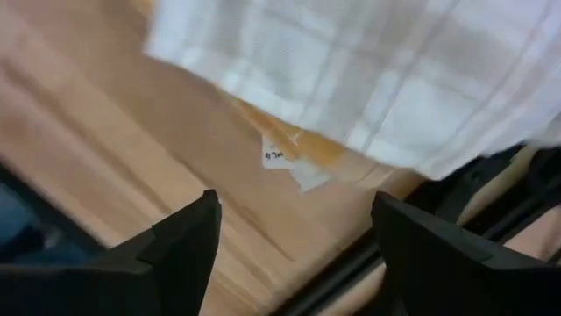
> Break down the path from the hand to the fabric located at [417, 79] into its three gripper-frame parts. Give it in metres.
Right: 0.059 m; up: 0.043 m; forward: 0.051 m.
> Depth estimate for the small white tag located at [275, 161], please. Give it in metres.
0.240 m.
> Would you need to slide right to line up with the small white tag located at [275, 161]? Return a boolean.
False
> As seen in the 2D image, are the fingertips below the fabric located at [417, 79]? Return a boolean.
True.
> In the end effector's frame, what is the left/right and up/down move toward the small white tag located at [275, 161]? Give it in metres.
Left: 0.014 m; down: 0.031 m.
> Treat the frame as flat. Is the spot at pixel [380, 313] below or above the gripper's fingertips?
Below.
